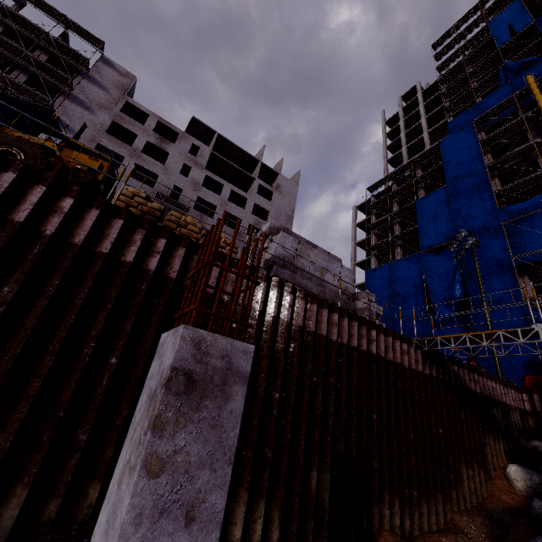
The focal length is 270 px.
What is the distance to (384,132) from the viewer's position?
57.5m

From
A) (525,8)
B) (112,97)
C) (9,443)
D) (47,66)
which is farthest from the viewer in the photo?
(525,8)

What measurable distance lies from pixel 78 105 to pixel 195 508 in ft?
135

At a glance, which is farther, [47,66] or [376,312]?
[47,66]

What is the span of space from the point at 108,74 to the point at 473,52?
179 ft

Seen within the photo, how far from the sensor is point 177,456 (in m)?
1.65

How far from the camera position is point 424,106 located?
5131cm

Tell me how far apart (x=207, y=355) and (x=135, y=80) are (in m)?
46.2

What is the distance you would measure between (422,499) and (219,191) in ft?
130

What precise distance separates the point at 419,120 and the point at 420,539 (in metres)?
64.4

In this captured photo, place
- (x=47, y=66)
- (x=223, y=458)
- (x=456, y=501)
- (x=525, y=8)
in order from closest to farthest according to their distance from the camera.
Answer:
1. (x=223, y=458)
2. (x=456, y=501)
3. (x=47, y=66)
4. (x=525, y=8)

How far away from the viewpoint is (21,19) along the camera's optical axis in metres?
28.5

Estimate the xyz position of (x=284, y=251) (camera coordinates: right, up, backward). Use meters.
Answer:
(0.50, 0.72, -9.77)

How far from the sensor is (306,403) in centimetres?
754

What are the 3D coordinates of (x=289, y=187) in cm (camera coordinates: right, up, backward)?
(315, 1441, -4681)

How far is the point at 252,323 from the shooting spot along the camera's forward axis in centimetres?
739

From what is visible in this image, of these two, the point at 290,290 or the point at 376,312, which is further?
the point at 376,312

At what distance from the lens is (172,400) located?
1.73m

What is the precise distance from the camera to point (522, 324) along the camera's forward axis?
72.7 ft

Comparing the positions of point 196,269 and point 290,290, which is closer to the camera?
point 196,269

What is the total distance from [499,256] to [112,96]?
46117 millimetres

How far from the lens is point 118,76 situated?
34.4 meters

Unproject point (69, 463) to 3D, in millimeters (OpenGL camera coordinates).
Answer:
(-3378, -3235, -4551)
